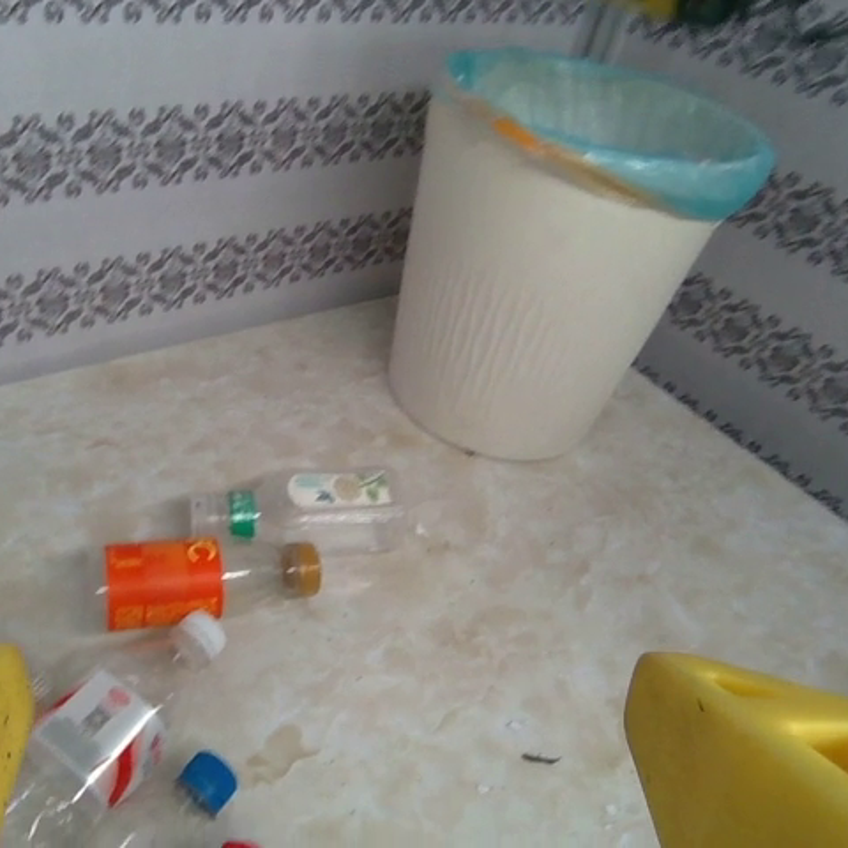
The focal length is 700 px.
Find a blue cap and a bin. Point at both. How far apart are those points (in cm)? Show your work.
Blue cap: pixel (207, 778), depth ≈ 37.8 cm
Bin: pixel (576, 181), depth ≈ 46.6 cm
Gap across the image ≈ 42.8 cm
Depth gap = 46.6 - 37.8 = 8.8 cm
Total distance = √(gap across the image² + depth gap²) = √(42.8² + 8.8²) = 43.7 cm
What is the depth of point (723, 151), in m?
0.571
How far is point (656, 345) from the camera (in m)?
0.863
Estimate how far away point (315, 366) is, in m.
0.740
